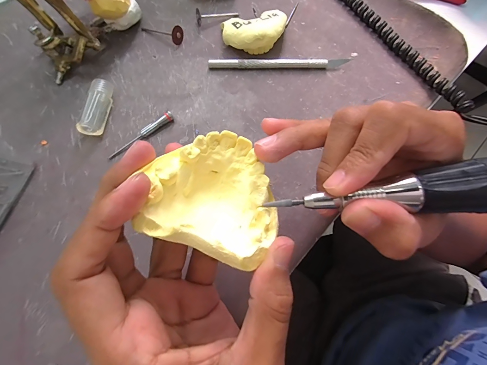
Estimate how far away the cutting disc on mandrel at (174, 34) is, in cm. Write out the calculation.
Edges: (141, 27), (181, 44)
Physical size parallel to the image plane ≈ 4.4 cm
Apparent size = √((181 - 141)² + (44 - 27)²) = 43 px
Focal length ≈ 260 px
Distance = focal length × physical size / apparent size = 260 × 4.4 / 43 = 26.6 cm
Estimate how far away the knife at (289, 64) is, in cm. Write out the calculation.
Edges: (207, 64), (346, 63)
Physical size parallel to the image plane ≈ 13.5 cm
Apparent size = √((346 - 207)² + (64 - 63)²) = 139 px
Distance = focal length × physical size / apparent size = 260 × 13.5 / 139 = 25.3 cm
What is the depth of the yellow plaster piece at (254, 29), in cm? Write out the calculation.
Edges: (221, 37), (286, 23)
Physical size parallel to the image plane ≈ 6.5 cm
Apparent size = √((286 - 221)² + (37 - 23)²) = 66 px
Distance = focal length × physical size / apparent size = 260 × 6.5 / 66 = 25.6 cm
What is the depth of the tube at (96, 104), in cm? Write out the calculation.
Edges: (107, 80), (87, 135)
Physical size parallel to the image plane ≈ 4.9 cm
Apparent size = √((107 - 87)² + (135 - 80)²) = 59 px
Distance = focal length × physical size / apparent size = 260 × 4.9 / 59 = 21.6 cm
